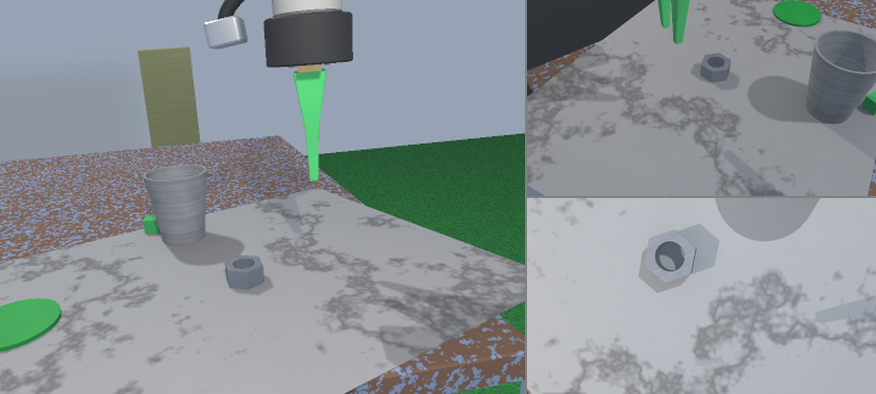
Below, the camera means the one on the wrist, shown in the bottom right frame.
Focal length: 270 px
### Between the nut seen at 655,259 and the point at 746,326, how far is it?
roughly 10.2 centimeters

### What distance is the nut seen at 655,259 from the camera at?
roughly 22.1 centimeters

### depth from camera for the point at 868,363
roughly 25.0 centimeters

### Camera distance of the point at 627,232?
roughly 23.8 centimeters

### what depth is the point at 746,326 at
roughly 24.8 centimeters

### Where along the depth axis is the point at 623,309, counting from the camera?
roughly 24.8 centimeters

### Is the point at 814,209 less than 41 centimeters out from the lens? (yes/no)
yes

